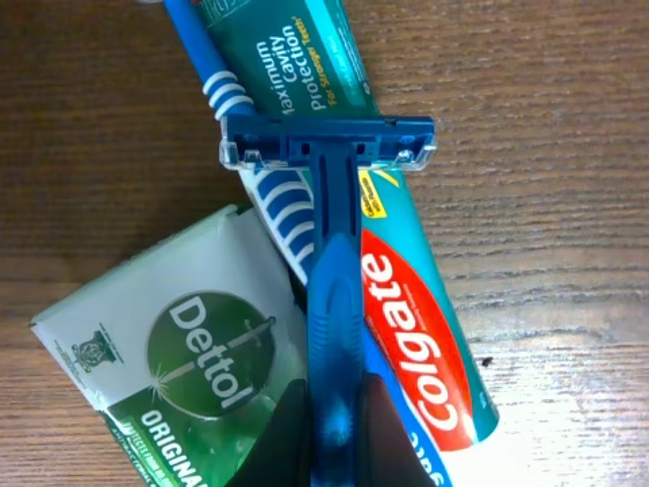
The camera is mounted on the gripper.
camera-to-point (148, 76) distance ... 109 millimetres
true distance point (148, 76) to point (49, 145) ... 32 millimetres
Distance (point (3, 64), point (233, 94)) ... 66 millimetres
point (406, 401) observed depth ... 100 millimetres
point (563, 57) distance to camera ... 108 millimetres
distance from camera to point (629, 77) ... 109 millimetres
depth excess of point (49, 145) over point (233, 94) ... 20 millimetres
